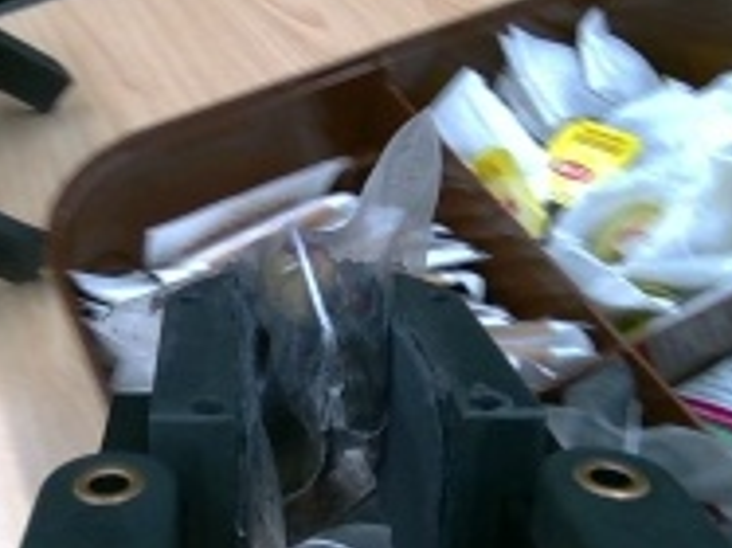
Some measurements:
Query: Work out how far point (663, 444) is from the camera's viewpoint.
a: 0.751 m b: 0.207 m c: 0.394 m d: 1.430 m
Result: b: 0.207 m
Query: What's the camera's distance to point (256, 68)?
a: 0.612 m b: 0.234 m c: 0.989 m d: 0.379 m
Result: d: 0.379 m
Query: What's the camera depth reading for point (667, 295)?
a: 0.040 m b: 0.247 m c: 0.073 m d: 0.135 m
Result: b: 0.247 m
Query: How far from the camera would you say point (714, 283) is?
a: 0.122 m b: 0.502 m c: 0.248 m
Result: c: 0.248 m
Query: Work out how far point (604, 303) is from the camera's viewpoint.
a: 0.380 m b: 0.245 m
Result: b: 0.245 m
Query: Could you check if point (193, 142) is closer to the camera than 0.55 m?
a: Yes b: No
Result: a: Yes
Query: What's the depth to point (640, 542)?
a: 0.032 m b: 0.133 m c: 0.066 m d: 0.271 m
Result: c: 0.066 m
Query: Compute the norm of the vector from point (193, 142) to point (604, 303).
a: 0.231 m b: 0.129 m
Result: b: 0.129 m
